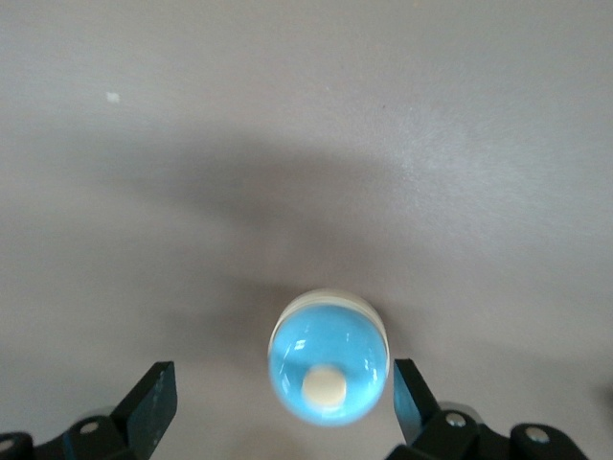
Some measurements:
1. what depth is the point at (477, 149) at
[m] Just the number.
0.180
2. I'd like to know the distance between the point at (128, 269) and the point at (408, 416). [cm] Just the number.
16.7
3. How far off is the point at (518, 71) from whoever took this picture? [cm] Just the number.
17.2
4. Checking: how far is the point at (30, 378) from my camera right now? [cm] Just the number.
23.1
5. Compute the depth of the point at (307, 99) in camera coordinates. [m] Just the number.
0.185
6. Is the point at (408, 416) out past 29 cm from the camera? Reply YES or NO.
NO
